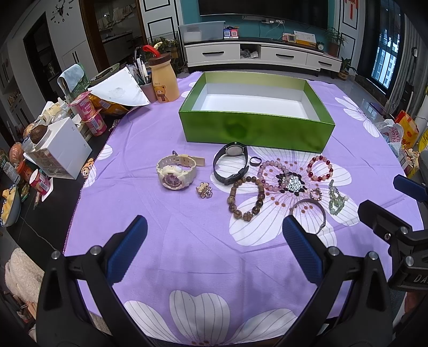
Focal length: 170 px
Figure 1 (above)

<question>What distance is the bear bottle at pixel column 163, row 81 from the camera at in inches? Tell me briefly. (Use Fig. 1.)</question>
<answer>About 15.2 inches from the camera.</answer>
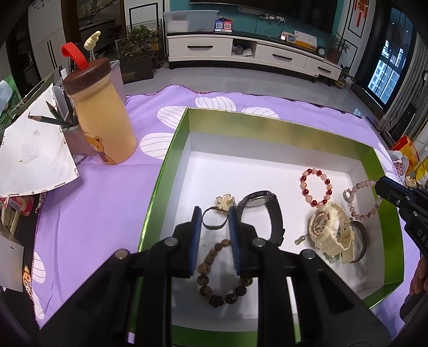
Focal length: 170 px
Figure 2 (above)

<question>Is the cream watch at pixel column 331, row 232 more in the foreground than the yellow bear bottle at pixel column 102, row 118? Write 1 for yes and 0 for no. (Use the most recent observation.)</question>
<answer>1</answer>
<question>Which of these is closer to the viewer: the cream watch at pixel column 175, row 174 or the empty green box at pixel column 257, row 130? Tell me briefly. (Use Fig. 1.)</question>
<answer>The cream watch is nearer the lens.</answer>
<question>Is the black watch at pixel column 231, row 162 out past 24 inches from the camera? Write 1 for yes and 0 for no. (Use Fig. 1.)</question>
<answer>0</answer>
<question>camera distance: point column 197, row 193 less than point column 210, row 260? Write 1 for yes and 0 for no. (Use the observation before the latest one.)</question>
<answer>0</answer>
